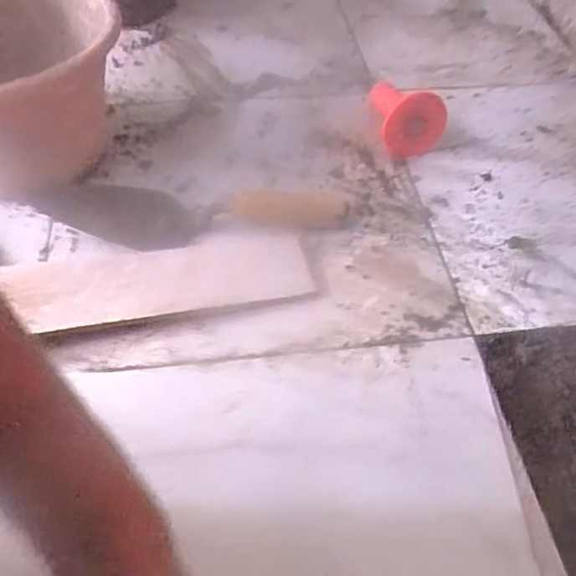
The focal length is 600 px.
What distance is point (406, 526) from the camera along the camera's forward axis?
43.5 centimetres

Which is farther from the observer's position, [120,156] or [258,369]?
[120,156]

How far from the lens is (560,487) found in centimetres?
48.7

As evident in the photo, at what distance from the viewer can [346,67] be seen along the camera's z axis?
0.861 m

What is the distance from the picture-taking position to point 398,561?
0.423 metres

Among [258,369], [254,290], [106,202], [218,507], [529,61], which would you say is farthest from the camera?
[529,61]

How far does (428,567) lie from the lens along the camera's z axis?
41.8 cm

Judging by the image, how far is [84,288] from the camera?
54.0cm

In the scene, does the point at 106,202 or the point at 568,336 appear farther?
the point at 106,202

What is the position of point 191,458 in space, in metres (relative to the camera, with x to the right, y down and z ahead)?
(-0.075, 0.131, 0.461)

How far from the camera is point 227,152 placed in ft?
2.390

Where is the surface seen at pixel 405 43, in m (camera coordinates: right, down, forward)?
(0.176, -0.364, 0.894)

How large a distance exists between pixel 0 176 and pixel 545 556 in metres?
0.598

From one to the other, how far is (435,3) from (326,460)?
33.59 inches

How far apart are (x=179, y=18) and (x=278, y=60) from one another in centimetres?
18.0

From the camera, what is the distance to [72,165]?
0.687 metres

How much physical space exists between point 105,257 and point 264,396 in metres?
0.208

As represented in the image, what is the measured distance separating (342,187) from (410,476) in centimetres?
34.4

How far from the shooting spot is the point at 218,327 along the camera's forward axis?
0.555 metres

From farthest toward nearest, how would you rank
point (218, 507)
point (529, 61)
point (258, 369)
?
point (529, 61) → point (258, 369) → point (218, 507)

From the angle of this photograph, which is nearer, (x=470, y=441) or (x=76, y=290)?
(x=470, y=441)

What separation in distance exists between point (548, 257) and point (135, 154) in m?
0.486

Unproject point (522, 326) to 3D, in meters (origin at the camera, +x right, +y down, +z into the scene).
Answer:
(0.226, 0.037, 0.577)
